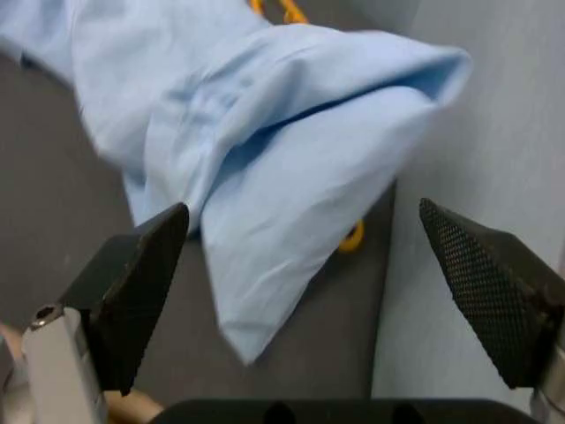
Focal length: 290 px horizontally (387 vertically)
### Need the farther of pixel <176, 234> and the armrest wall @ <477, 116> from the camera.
My answer is the armrest wall @ <477, 116>.

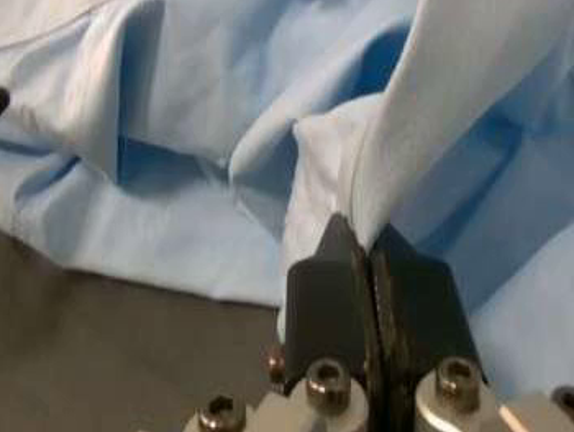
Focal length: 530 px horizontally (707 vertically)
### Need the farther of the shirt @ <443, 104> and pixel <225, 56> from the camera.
My answer is pixel <225, 56>.

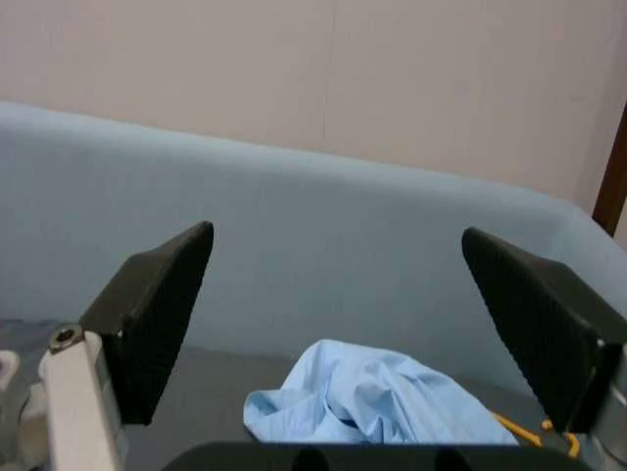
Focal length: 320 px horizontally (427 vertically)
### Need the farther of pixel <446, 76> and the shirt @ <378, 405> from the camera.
My answer is pixel <446, 76>.

